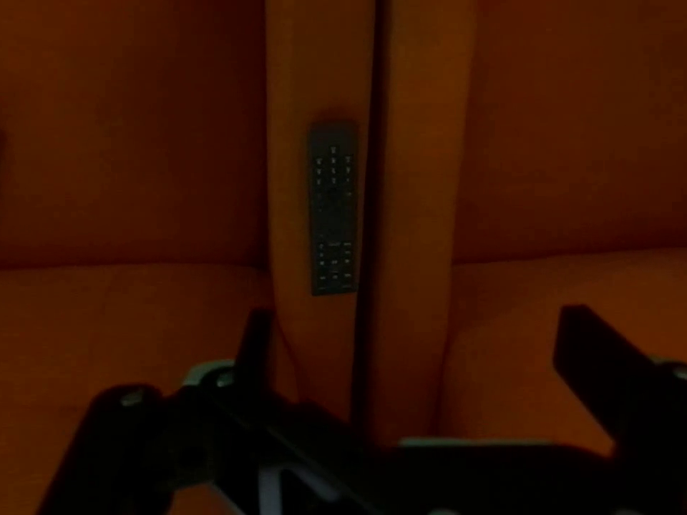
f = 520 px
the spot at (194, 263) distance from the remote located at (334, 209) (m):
0.275
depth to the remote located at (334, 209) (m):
0.503
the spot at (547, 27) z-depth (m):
0.695
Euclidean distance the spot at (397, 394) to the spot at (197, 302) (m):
0.252
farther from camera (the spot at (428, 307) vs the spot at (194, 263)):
spot at (194, 263)
